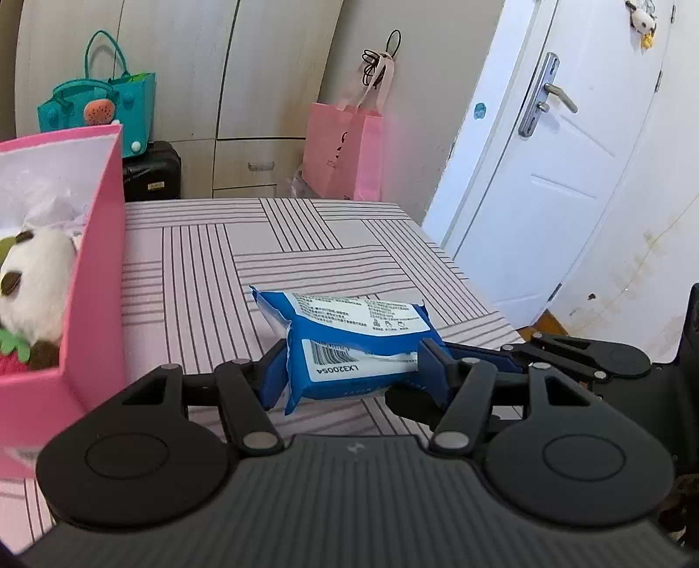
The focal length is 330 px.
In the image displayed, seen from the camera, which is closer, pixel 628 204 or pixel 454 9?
pixel 454 9

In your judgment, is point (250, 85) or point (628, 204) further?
point (628, 204)

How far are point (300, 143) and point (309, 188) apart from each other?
0.205 m

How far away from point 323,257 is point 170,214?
0.188 metres

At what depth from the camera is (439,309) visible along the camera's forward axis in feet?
1.084

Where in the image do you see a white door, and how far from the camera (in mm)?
(559, 175), 786 mm

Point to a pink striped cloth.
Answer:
(245,245)

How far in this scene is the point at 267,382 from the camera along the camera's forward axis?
10.8 centimetres

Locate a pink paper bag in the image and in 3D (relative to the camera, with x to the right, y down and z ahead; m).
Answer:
(341, 153), at (-0.030, -0.304, 0.812)

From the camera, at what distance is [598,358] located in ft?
0.481

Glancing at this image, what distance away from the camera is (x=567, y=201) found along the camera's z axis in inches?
34.89

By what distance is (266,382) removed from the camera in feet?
0.349

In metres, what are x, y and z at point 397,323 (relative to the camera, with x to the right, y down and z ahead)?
(0.027, 0.032, 0.193)

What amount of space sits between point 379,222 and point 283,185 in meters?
0.785

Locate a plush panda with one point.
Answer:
(31, 280)

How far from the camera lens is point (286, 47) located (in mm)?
851

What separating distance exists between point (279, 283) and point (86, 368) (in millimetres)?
211

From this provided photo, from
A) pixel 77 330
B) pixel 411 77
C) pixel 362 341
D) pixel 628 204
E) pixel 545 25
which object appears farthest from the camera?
pixel 628 204

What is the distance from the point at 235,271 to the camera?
0.958ft

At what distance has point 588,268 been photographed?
1.187 m

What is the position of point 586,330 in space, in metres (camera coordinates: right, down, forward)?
(1.084, 0.277, 1.216)

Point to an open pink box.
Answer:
(92,271)
